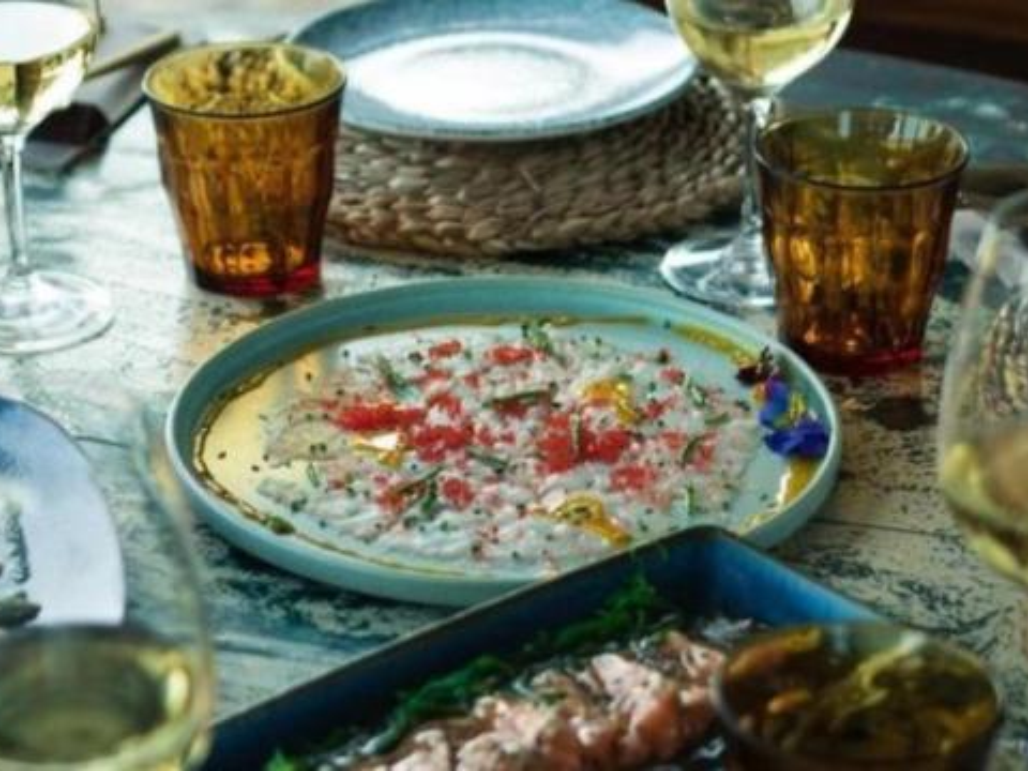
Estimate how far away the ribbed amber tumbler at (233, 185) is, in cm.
156.7
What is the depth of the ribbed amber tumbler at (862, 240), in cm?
148.7
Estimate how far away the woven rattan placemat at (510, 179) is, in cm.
163.9
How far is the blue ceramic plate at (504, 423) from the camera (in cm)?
146.5
